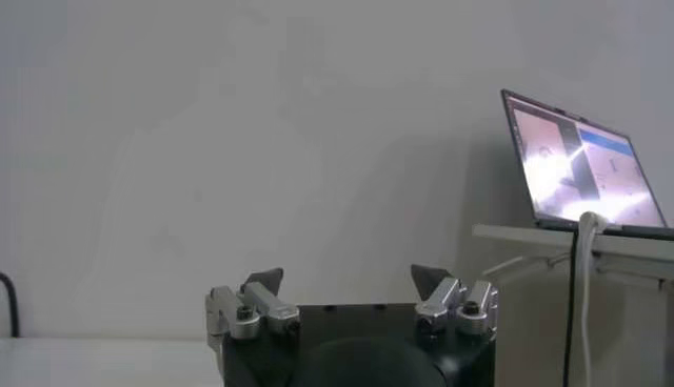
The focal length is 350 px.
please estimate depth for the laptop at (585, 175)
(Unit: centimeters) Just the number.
61.1
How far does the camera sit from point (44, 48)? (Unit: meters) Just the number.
0.447
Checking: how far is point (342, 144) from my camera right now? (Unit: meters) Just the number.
0.583
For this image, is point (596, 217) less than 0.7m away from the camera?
yes
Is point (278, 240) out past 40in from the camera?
no
